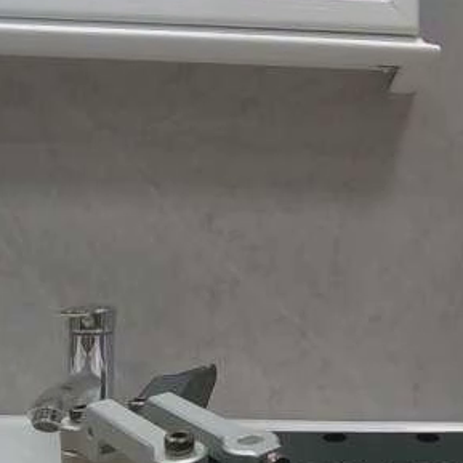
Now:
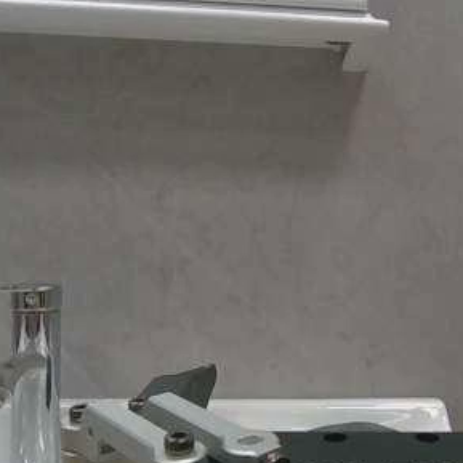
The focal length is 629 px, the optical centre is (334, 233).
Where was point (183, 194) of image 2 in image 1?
[232, 216]
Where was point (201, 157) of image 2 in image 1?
[250, 179]
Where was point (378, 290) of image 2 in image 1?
[426, 313]
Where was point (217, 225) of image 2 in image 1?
[265, 246]
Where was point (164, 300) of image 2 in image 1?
[213, 320]
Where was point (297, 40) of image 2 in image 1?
[347, 64]
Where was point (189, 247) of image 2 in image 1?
[238, 268]
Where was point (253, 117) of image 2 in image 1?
[302, 139]
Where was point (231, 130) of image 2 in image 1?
[280, 152]
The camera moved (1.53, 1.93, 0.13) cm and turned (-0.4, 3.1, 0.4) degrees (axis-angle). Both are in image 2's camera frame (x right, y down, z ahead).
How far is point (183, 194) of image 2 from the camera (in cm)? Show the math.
Match in image 1: (232, 216)
Lens distortion: small
With the camera's turn undone = (232, 216) rotated by (0.4, -3.1, -0.4) degrees = (197, 212)
Shift in y = 212 - 194 = 18 px
Pixels from centre = 212 - 233 = -21 px
Depth = (focal length · move down - pixels from centre · move ahead) / shift = (629 · 1.93 - (-21) · 0.13) / 18 = (1213.97 - (-2.73)) / 18 = 1216.7 / 18 = 67.6 cm
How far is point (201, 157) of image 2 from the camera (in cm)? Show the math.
Match in image 1: (250, 179)
Lens distortion: small
With the camera's turn undone = (250, 179) rotated by (0.4, -3.1, -0.4) degrees = (215, 175)
Shift in y = 175 - 157 = 18 px
Pixels from centre = 175 - 233 = -58 px
Depth = (focal length · move down - pixels from centre · move ahead) / shift = (629 · 1.93 - (-58) · 0.13) / 18 = (1213.97 - (-7.54)) / 18 = 1221.51 / 18 = 67.9 cm
